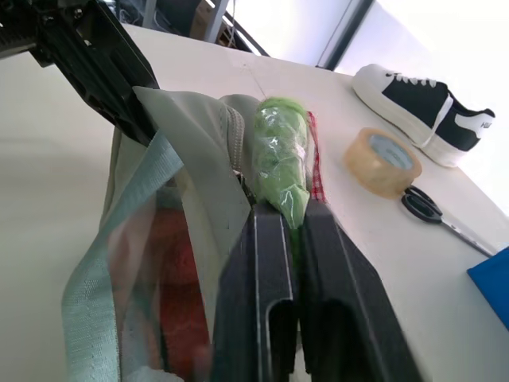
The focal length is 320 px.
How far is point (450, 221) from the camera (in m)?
0.489
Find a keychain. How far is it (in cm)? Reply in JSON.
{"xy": [280, 171], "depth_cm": 8.4}
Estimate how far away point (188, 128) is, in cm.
12.7
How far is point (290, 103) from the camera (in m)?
0.106
